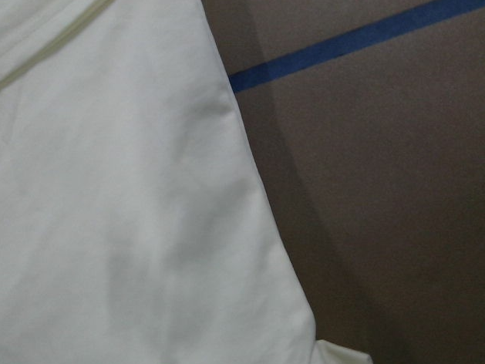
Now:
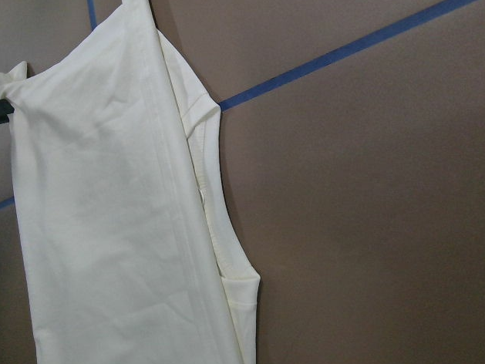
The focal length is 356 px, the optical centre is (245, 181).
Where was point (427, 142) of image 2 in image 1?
out of view
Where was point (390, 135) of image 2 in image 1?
[458, 195]
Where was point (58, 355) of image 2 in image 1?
out of view
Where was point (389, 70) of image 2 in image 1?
[459, 74]
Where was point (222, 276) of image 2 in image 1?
out of view
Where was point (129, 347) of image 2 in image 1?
out of view
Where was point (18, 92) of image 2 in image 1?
out of view
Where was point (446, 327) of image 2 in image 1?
out of view
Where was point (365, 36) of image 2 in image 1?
[413, 8]
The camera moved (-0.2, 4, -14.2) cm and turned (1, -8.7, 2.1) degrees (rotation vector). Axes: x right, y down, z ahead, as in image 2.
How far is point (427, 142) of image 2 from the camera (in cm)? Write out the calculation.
Match in image 1: out of view, so can't triangulate
Depth by eye ≈ 26.2 cm
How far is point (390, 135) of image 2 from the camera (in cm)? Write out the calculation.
Match in image 1: (458, 195)
Lens distortion: small
With the camera's turn undone = (458, 195) rotated by (-1, 8.7, -2.1) degrees = (540, 193)
Disparity in x = 540 - 390 = 150 px
Pixels from centre = 540 - 245 = 295 px
Depth = (focal length × move right - pixels from centre × move ahead) / disparity = (356 × (-0.2) - 295 × (-14.2)) / 150 = (-71.2 - (-4189)) / 150 = 4117.8 / 150 = 27.5 cm
